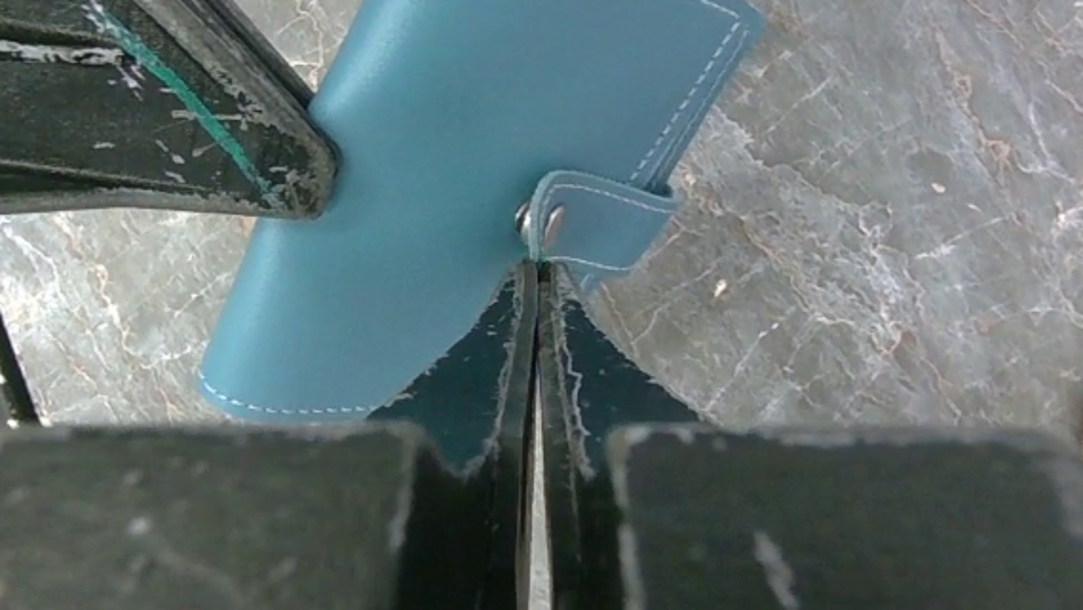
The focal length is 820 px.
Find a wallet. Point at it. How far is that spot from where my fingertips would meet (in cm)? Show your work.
Where the fingertips would meet: pixel (538, 279), depth ≈ 15.0 cm
Wallet: pixel (536, 59), depth ≈ 12.6 cm
Ahead = object depth - fingertip depth = 12.6 - 15.0 = -2.4 cm
Right of the fingertips ≈ 0.0 cm
Down from the fingertips ≈ -3.6 cm
Total distance = sqrt(ahead^2 + right^2 + down^2) = sqrt((-2.4)^2 + 0.0^2 + (-3.6)^2) = 4.3 cm
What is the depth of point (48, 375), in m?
0.274
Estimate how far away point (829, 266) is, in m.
0.257
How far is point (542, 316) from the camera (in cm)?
11.4
